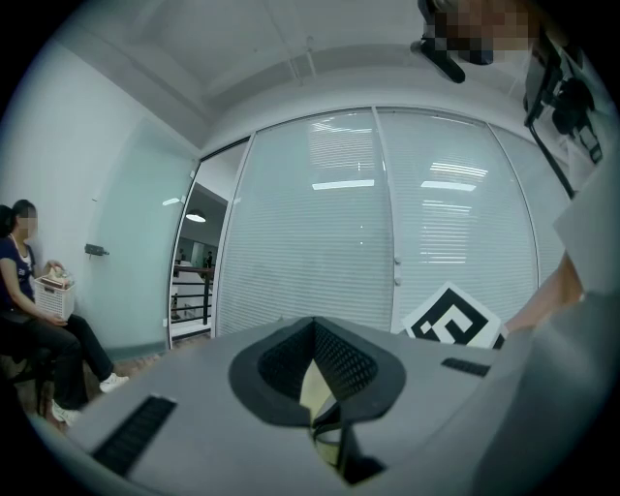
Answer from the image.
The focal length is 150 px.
(1) In this image, which is closer: the spot at x=197, y=242 or the spot at x=409, y=131?
Solution: the spot at x=409, y=131
(2) Looking at this photo, is the spot at x=211, y=137 farther from the camera than the spot at x=275, y=136?
Solution: yep
(3) Please report the distance between the lens and the spot at x=360, y=242.
Solution: about 65.2 cm
(4) What is the distance between the camera and the spot at x=296, y=269?
Solution: about 72.1 cm
